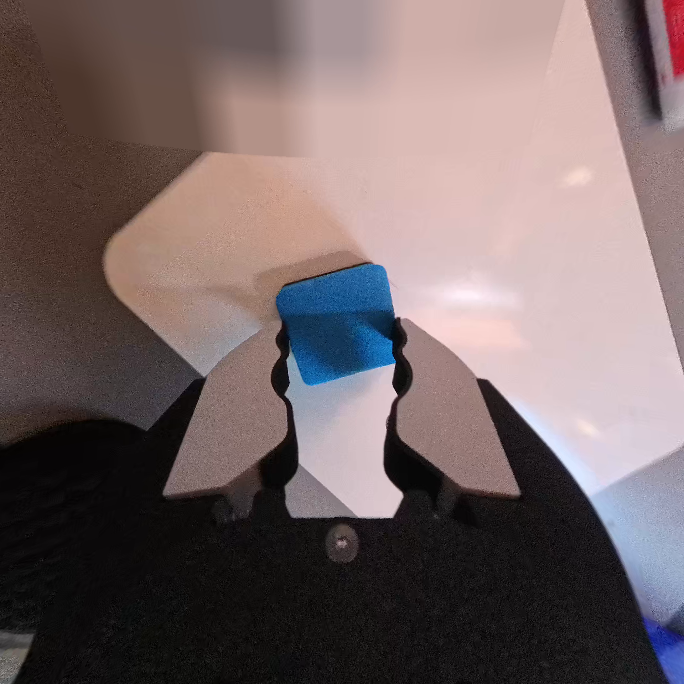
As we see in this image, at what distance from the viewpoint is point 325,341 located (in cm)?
13.5

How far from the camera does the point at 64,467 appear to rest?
0.150 m

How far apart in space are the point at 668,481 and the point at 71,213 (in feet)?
1.372

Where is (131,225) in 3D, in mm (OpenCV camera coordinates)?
(-95, -53, 129)

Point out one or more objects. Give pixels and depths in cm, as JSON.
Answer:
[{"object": "blue eraser", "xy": [335, 324], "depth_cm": 13.2}]

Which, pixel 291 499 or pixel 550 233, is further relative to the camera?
pixel 291 499

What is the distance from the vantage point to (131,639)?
0.040 meters

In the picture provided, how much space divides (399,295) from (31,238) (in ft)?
0.565

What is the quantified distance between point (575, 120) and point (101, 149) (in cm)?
20.6

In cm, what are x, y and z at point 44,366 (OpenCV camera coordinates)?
(-15.5, 1.3, 15.0)

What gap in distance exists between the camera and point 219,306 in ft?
0.477

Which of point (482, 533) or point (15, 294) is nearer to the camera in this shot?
point (482, 533)

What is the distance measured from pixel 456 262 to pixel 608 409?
15.2cm

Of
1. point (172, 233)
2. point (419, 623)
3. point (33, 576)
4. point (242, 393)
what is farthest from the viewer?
point (33, 576)

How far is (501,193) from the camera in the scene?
5.39 inches

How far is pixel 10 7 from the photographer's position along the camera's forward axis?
0.336ft

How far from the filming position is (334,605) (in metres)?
0.043

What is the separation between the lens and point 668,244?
153 millimetres
